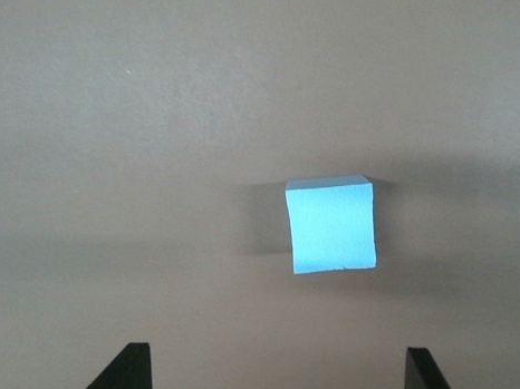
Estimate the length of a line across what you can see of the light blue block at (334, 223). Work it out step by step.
Physical size: about 5.6 cm
Opposite edges: (290, 227), (373, 220)
Apparent size = sqrt((373 - 290)^2 + (227 - 220)^2) = 83 px
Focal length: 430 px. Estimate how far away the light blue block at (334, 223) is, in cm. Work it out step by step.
Depth = focal length * physical size / apparent size = 430 * 5.6 / 83 = 29.0 cm
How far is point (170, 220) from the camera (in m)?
0.36
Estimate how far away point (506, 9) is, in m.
0.33
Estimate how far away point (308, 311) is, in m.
0.37
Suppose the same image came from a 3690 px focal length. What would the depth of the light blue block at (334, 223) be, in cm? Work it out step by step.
Depth = focal length * physical size / apparent size = 3690 * 5.6 / 83 = 249.0 cm
